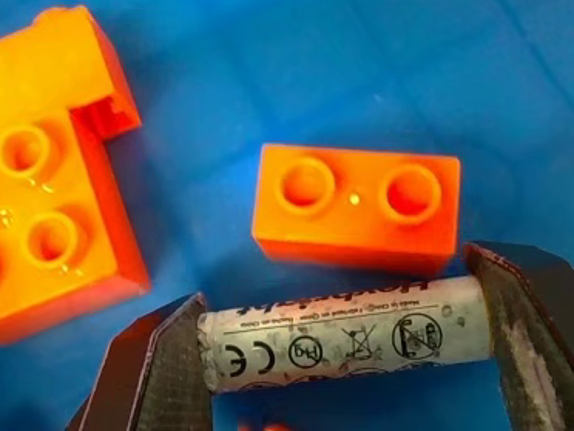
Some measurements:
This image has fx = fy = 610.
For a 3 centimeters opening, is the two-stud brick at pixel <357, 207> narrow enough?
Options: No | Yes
Yes
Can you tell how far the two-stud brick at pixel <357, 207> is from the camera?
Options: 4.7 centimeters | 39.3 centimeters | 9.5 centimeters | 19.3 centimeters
9.5 centimeters
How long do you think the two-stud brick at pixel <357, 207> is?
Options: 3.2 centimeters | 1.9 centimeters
3.2 centimeters
